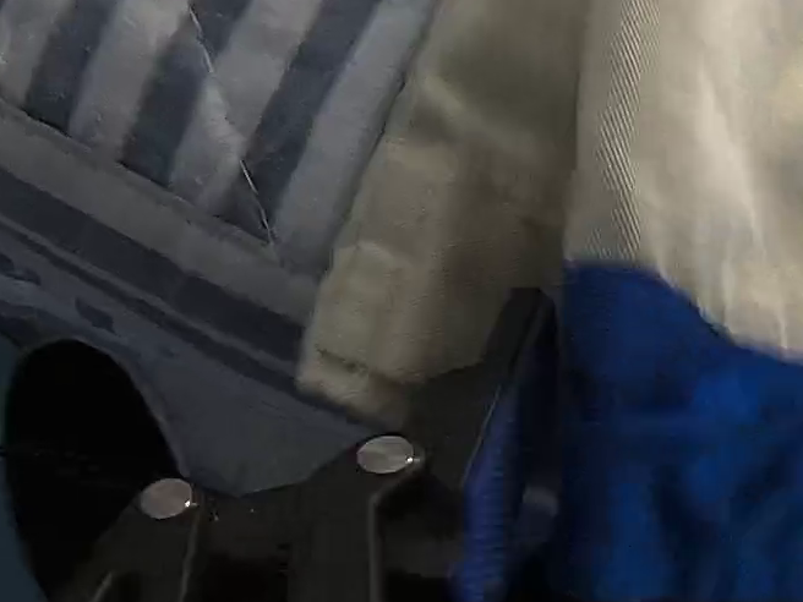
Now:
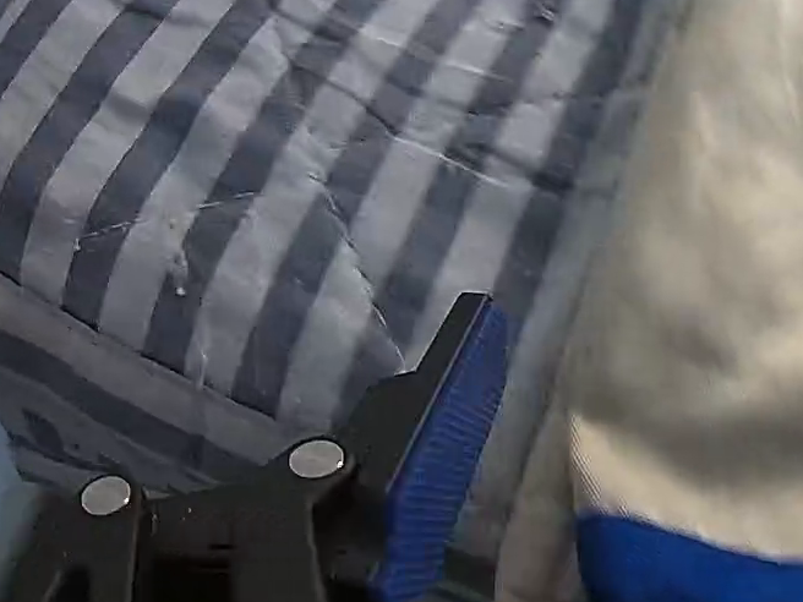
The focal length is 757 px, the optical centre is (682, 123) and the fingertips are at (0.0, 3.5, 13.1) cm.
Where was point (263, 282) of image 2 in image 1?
out of view
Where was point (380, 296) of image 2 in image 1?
out of view
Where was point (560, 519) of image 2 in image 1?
[395, 267]
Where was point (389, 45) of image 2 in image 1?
out of view
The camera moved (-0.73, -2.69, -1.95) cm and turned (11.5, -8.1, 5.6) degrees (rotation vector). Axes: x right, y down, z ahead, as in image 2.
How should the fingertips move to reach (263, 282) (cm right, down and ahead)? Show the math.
In image 1: out of view, so can't triangulate
Depth by eye ≈ 13.6 cm
Right of the camera ≈ -8.6 cm
Down from the camera ≈ 3.3 cm
From the fingertips = (right, down, depth) - fingertips = (-8.6, 3.3, 13.6) - (0.0, 3.5, 13.1) = (-8.6, -0.2, 0.5) cm
Between the fingers? no
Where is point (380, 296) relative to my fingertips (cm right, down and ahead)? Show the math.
In image 1: out of view, so can't triangulate
Depth by eye ≈ 14.7 cm
Right of the camera ≈ -6.4 cm
Down from the camera ≈ 3.6 cm
From the fingertips = (right, down, depth) - fingertips = (-6.4, 3.6, 14.7) - (0.0, 3.5, 13.1) = (-6.4, 0.1, 1.6) cm
Between the fingers? no
